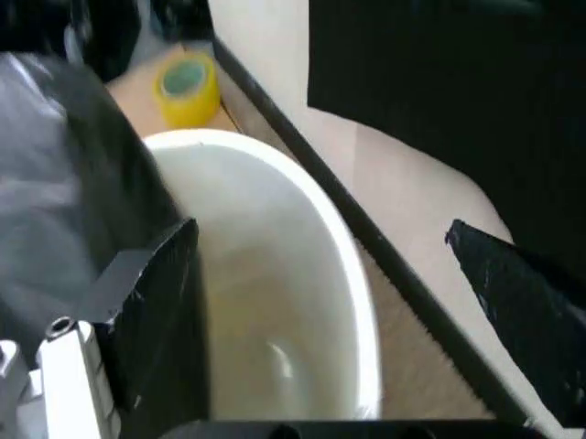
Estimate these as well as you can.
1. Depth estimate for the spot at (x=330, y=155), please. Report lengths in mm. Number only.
474
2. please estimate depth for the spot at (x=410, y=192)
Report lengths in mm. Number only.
353
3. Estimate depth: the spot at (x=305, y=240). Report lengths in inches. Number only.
9.4
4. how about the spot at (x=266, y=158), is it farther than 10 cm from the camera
Yes.
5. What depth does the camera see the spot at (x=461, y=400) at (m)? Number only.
0.380
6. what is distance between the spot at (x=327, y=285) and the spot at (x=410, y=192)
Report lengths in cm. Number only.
17.9
